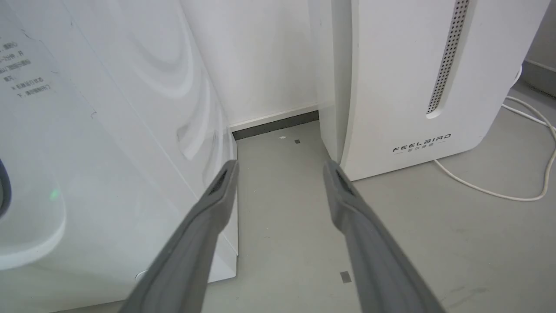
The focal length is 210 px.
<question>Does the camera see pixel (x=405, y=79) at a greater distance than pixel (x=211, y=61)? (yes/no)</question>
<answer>No.</answer>
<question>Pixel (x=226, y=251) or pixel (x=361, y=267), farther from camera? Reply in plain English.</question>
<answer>That would be pixel (x=226, y=251).</answer>
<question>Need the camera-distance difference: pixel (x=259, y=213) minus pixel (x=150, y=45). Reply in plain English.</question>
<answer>261 mm more distance.</answer>
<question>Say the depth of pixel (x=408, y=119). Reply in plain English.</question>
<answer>It's roughly 440 mm from the lens.</answer>
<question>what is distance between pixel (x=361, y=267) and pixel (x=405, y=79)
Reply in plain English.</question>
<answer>Approximately 402 mm.</answer>
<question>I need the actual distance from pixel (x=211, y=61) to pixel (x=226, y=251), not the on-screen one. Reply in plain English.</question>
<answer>543 mm or so.</answer>
